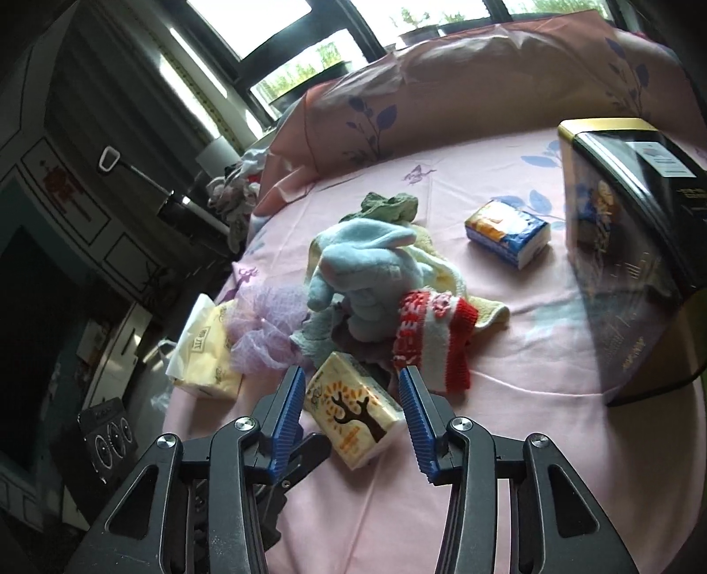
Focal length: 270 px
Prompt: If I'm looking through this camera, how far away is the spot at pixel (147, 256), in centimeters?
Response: 183.2 centimeters.

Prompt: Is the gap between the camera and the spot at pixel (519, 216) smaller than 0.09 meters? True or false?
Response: False.

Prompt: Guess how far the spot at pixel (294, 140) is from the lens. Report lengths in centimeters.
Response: 55.1 centimeters.

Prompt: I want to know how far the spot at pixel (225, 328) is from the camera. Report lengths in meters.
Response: 0.294 meters.

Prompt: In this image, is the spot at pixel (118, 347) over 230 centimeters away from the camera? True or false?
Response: False.

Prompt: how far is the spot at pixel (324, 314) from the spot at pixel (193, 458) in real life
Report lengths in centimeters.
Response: 20.1 centimeters.

